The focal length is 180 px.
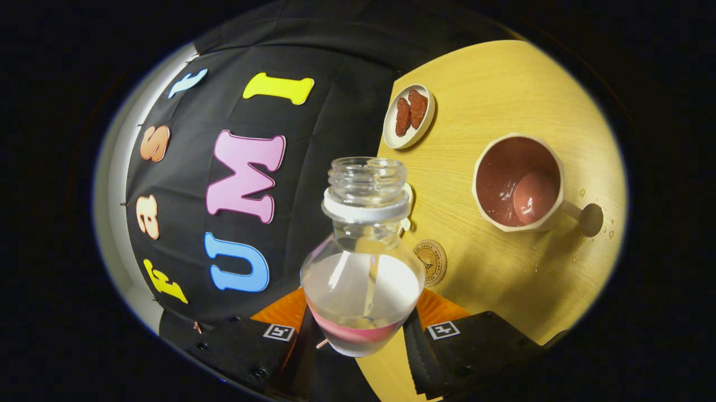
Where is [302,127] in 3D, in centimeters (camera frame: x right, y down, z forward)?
(-22.8, -35.7, 60.9)

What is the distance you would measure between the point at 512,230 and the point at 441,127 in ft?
1.09

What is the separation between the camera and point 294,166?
62.6cm

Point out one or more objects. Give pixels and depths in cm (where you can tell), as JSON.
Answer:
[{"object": "light wooden table", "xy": [503, 100]}, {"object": "black cloth wall", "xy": [335, 128], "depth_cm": 64.6}, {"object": "round cork coaster", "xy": [431, 262], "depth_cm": 30.2}]

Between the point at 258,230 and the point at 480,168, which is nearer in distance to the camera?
the point at 480,168

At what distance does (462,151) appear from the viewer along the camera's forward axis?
0.931 ft

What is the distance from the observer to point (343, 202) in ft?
0.24

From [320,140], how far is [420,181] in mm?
440

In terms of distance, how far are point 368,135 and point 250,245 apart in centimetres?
69.8

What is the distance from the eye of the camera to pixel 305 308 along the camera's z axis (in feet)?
0.32

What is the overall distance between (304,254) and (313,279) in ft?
2.17

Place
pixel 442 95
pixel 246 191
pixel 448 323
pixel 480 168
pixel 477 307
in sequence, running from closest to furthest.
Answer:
pixel 448 323, pixel 480 168, pixel 477 307, pixel 442 95, pixel 246 191

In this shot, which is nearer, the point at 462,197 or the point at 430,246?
the point at 462,197

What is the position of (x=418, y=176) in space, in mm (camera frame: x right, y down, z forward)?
(128, -86, 404)

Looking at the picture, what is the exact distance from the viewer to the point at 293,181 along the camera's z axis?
2.086ft

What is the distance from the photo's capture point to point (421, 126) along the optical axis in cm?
35.8

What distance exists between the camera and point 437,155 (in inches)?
13.76

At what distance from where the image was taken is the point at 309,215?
2.203 feet
